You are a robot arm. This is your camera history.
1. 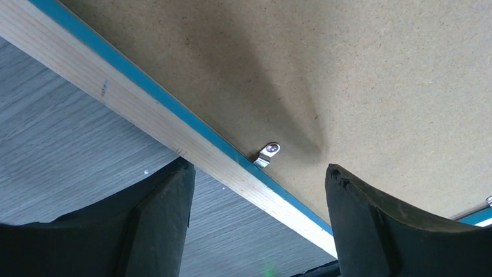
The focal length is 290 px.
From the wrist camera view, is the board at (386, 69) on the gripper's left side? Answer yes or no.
no
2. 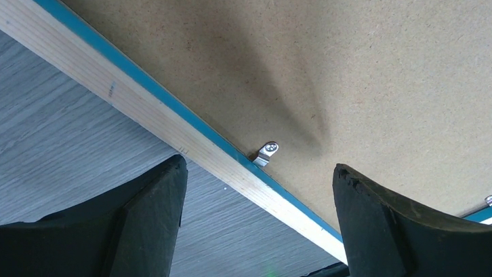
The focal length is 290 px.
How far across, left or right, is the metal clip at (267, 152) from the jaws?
0.3 centimetres to the right
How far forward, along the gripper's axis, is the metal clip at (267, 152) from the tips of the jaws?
1.4 centimetres
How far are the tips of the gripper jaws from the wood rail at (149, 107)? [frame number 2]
6.1 centimetres
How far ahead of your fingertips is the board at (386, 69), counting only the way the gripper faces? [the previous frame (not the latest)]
2.4 centimetres
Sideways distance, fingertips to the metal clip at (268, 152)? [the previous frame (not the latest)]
0.4 centimetres to the right
